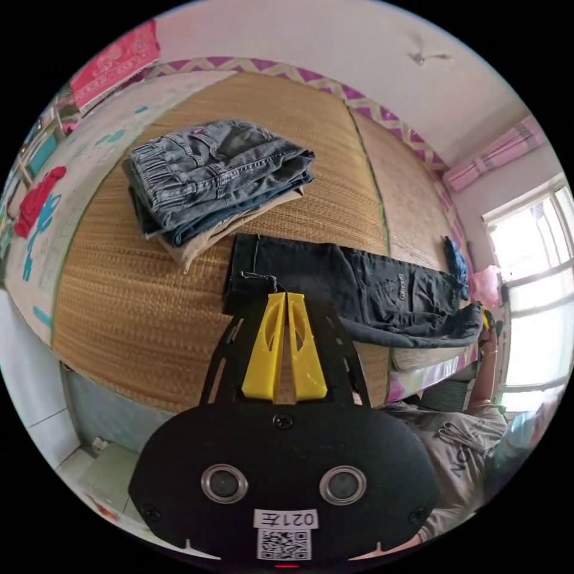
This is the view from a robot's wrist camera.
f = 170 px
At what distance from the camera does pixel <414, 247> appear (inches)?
33.8
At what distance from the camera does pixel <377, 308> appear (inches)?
24.5
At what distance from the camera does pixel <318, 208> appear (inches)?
24.3
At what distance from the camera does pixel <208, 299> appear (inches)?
17.3
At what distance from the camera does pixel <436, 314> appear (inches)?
31.1
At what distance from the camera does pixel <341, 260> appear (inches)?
23.2
